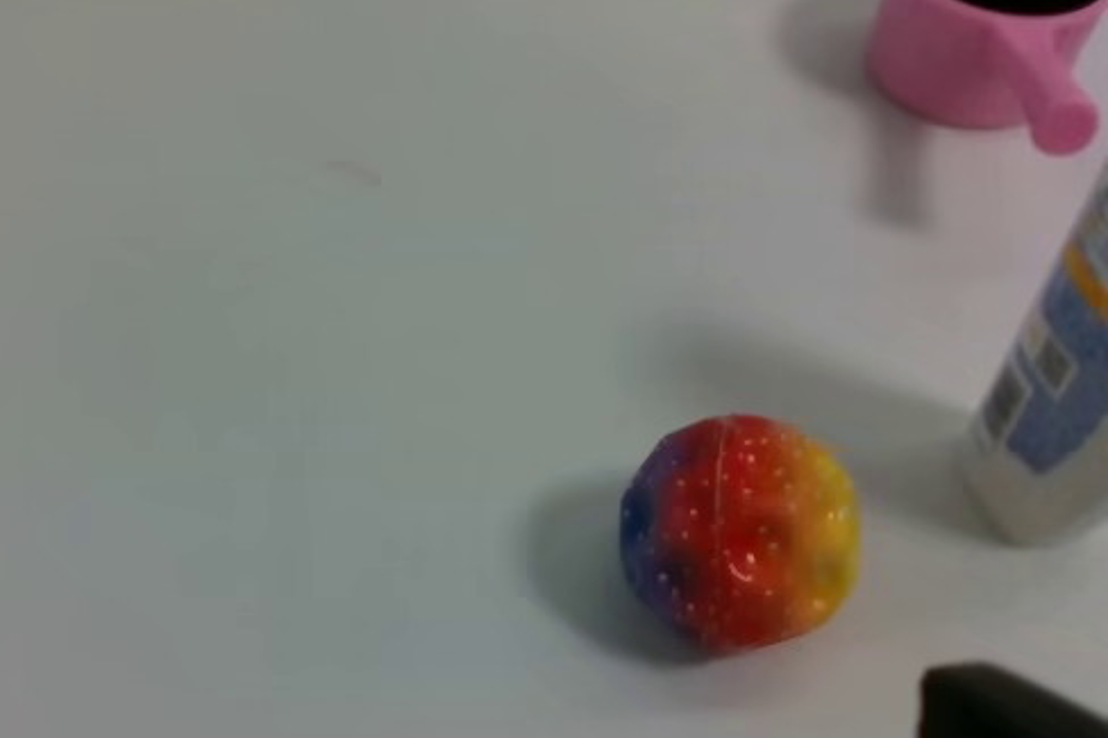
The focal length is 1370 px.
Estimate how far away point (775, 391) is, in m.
0.480
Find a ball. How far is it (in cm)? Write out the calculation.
Position in the image: (743, 530)
Endpoints: (620, 533), (859, 533)
Apparent size = 859 - 620 = 239 px
Real size ≈ 6.4 cm
Distance from the camera = focal length × real size / apparent size = 1370 × 6.4 / 239 = 36.7 cm
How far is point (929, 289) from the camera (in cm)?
51.4
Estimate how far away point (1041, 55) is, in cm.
50.0
